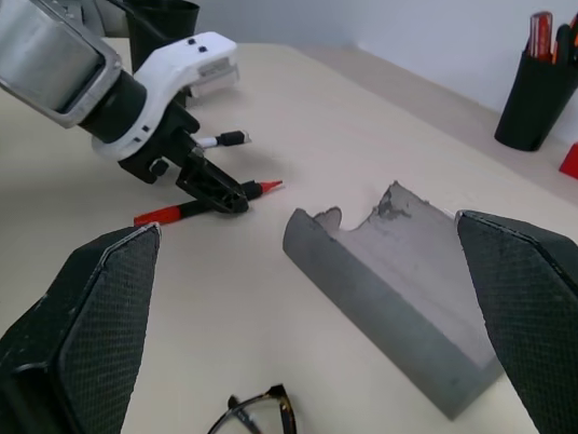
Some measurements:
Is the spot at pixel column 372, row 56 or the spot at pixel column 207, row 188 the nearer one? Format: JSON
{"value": "spot at pixel column 207, row 188"}

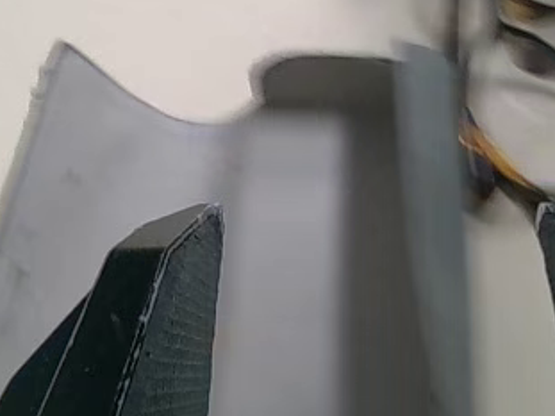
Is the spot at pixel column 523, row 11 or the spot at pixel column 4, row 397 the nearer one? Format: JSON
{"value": "spot at pixel column 4, row 397"}

